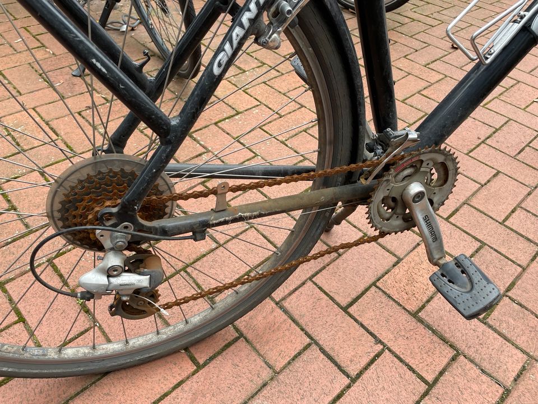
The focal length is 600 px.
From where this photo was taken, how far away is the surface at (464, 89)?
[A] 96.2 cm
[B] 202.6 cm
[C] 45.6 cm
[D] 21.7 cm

[A] 96.2 cm

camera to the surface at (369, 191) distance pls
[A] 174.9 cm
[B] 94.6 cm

[B] 94.6 cm

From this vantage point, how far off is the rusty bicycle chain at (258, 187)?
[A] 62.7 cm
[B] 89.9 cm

[B] 89.9 cm

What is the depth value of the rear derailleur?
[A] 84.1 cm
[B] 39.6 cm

[A] 84.1 cm

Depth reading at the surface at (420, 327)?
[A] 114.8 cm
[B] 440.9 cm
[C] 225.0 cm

[A] 114.8 cm

